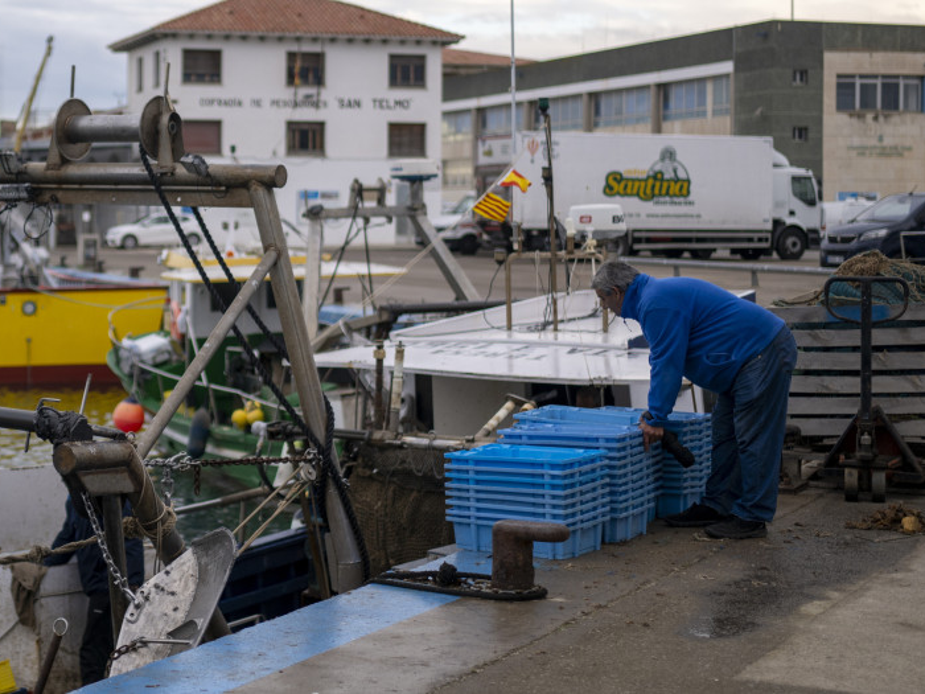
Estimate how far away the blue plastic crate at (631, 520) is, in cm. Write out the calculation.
Edges: (603, 528), (653, 518)
Actual size ~ 27.0 cm
Size in pixels = sqrt((653 - 603)**2 + (528 - 518)**2) = 51 px
Focal length ~ 1420 px
Distance = focal length * actual size / size in pixels = 1420 * 27.0 / 51 = 751.8 cm
